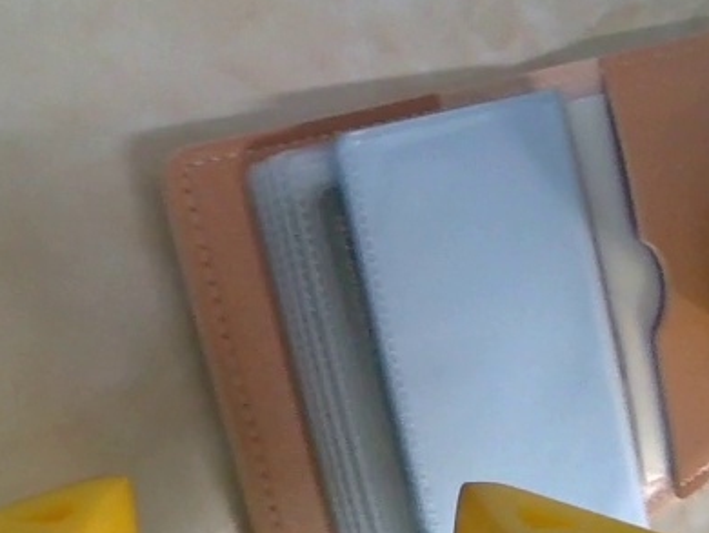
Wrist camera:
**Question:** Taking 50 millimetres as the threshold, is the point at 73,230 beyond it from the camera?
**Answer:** yes

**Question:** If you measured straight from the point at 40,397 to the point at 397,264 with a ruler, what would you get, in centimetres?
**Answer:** About 6.0 centimetres, straight-line.

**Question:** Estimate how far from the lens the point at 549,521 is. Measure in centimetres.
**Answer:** 8.2 centimetres or so.

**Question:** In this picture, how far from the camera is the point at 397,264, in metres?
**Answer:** Estimated at 0.119 metres.

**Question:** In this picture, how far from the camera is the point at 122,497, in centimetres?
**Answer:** 8.5 centimetres from the camera.

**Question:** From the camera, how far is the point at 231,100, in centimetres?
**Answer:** Approximately 12.1 centimetres.

